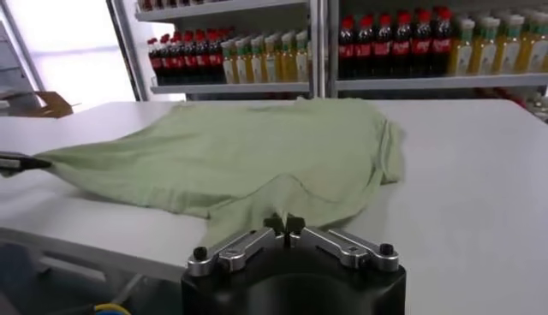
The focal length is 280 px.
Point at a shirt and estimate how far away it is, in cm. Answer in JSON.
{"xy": [249, 149], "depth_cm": 52.6}
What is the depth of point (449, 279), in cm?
25.9
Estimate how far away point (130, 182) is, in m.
0.441
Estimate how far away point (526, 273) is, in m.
0.257
